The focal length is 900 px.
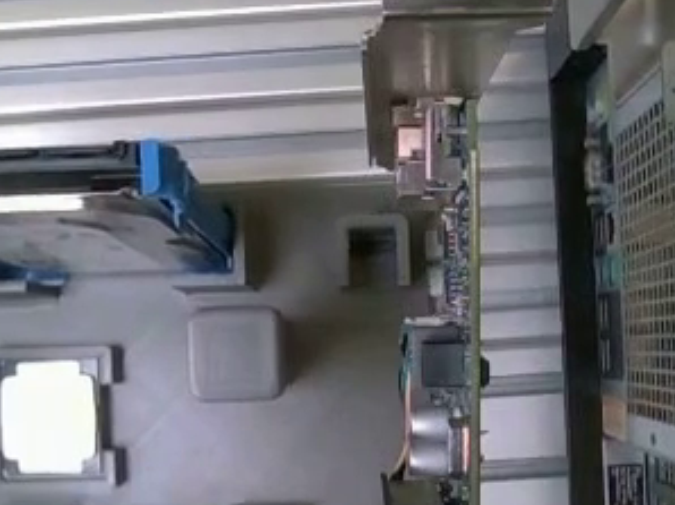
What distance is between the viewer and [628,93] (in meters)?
0.344

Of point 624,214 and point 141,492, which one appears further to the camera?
point 141,492

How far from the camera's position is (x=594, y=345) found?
390 millimetres

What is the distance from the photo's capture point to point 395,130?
0.188 m

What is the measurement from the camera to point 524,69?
16.70 inches

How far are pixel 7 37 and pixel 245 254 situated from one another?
0.165m

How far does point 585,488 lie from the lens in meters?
0.386

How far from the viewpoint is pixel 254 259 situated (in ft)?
1.336

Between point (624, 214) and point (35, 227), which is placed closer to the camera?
point (35, 227)

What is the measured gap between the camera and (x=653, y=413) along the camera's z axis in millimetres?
317

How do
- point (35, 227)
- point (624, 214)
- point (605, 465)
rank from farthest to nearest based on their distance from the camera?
point (605, 465) > point (624, 214) > point (35, 227)

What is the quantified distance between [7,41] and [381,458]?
26.2 cm

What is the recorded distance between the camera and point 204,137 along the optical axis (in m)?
0.428

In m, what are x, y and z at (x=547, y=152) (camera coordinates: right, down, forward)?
(0.097, -0.045, 0.419)

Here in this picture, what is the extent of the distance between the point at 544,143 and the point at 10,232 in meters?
0.239

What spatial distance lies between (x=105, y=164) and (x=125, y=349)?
161 millimetres

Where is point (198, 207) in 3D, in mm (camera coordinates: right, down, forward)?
(-48, -15, 314)

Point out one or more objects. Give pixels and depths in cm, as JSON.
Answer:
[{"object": "gpu", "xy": [442, 383], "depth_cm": 16.4}, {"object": "processor", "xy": [57, 417], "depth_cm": 39.6}, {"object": "blue-railed hard drive", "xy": [12, 200], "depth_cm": 27.2}, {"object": "open computer case", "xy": [658, 268], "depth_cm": 31.1}]
